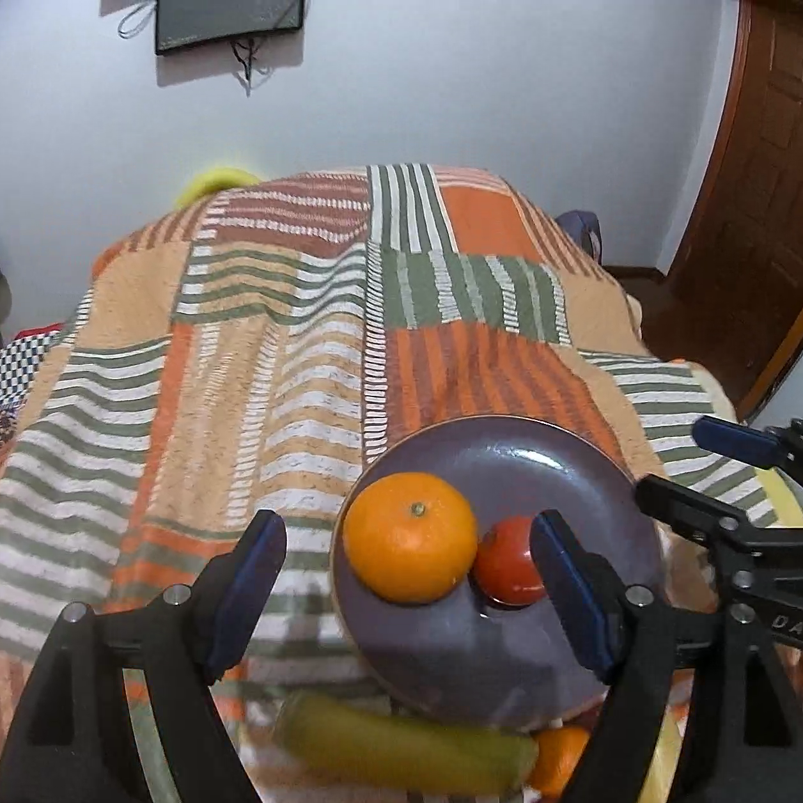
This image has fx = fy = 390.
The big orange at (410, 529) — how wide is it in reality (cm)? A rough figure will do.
It measures about 6 centimeters.
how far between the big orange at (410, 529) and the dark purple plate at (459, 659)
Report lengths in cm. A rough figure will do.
Looks like 8 centimeters.
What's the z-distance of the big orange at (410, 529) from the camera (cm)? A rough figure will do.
Approximately 17 centimeters.
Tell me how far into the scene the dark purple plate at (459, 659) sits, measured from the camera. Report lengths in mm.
Depth: 174 millimeters.
